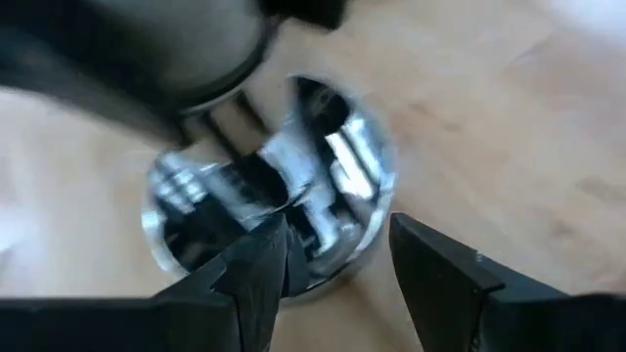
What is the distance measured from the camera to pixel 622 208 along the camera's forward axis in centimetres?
10.9

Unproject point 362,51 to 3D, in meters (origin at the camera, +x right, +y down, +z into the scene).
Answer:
(0.026, -0.064, 0.161)

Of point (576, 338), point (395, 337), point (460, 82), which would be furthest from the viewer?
point (460, 82)

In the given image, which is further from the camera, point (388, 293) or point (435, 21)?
point (435, 21)

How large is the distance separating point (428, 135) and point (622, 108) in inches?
2.94

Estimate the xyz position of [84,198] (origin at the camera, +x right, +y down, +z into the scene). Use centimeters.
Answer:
(-10.7, 1.0, 14.8)

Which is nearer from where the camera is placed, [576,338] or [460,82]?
[576,338]

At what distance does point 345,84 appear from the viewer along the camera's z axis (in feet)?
0.50

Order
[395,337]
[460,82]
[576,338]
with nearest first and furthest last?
[576,338] < [395,337] < [460,82]

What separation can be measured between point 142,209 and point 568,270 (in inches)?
6.50

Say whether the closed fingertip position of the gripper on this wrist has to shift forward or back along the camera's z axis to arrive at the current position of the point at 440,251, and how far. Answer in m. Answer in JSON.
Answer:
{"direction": "back", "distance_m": 0.034}

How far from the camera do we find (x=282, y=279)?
9.3 cm

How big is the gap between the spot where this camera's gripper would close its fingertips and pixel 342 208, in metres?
0.01

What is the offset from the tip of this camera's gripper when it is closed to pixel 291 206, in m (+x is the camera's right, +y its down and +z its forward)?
(-0.018, -0.007, 0.013)

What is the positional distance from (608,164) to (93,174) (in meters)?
0.22

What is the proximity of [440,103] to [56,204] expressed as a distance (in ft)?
0.60

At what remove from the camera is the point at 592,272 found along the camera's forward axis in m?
0.10

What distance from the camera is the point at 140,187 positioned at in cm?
14.5

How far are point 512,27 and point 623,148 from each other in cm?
7.2

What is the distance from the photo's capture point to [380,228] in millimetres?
120

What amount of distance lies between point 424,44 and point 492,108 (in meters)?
0.05

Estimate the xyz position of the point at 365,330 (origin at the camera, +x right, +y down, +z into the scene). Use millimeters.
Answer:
(18, 52, 106)

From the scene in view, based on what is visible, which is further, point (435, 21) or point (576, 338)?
point (435, 21)

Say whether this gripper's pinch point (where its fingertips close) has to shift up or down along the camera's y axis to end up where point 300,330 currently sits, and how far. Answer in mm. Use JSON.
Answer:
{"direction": "down", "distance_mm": 35}

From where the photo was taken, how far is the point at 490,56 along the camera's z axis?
0.15 m

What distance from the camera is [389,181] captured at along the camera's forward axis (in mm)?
128

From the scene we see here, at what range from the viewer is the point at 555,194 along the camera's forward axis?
0.12 meters
